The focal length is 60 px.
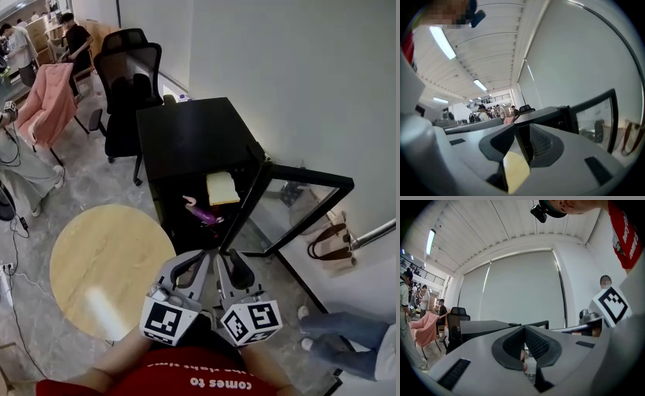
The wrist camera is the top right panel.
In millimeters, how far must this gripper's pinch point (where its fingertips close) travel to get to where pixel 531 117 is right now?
310

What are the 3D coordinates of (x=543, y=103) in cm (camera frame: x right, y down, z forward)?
(56.2, 20.1, 144.9)

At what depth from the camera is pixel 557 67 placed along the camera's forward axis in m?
0.78

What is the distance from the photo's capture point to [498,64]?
79.43 inches

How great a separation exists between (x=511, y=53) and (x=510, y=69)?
0.95m

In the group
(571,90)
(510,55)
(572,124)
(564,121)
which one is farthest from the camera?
(510,55)

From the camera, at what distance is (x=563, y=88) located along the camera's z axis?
2.617 ft

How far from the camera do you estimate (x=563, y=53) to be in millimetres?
593

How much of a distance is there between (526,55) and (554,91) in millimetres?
1366

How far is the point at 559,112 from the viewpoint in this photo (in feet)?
1.06

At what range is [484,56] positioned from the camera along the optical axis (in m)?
1.42

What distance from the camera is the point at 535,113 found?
0.53 meters

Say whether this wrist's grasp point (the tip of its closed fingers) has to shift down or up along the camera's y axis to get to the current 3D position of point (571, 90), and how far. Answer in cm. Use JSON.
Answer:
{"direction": "up", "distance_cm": 14.0}

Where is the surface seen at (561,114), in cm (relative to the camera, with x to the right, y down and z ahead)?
(25.7, 11.6, 32.0)

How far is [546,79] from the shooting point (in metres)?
1.11

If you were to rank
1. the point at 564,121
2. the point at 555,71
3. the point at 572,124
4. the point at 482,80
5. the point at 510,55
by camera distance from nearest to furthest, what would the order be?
the point at 572,124, the point at 564,121, the point at 555,71, the point at 510,55, the point at 482,80

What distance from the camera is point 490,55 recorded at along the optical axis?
4.858 ft

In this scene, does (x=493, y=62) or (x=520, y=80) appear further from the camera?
(x=520, y=80)

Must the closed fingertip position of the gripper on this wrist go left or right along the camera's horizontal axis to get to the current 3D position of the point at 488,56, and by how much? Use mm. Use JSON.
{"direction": "left", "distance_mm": 1061}

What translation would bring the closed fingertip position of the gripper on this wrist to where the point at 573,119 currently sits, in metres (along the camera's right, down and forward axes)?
(0.304, 0.078, 0.143)

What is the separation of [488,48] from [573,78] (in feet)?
6.83

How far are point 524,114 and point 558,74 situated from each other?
4.119 feet

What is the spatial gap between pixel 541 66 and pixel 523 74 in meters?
1.21

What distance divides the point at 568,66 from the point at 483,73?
280.7cm

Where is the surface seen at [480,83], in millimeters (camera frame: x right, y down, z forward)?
(-1788, -548, 2165)

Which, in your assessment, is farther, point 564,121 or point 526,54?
point 526,54

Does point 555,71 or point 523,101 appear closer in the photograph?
point 555,71
